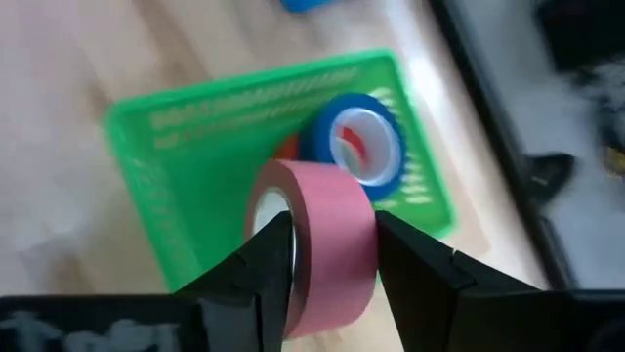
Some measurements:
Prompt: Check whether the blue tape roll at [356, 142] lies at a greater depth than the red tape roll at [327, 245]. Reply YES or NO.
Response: YES

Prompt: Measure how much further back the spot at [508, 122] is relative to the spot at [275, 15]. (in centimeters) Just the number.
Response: 7.6

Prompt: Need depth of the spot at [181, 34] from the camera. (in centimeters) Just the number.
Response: 18.8

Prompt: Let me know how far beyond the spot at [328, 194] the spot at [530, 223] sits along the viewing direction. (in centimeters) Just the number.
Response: 19.8

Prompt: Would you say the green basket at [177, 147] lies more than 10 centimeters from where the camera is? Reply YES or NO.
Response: YES

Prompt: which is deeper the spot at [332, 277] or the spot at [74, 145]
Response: spot at [74, 145]

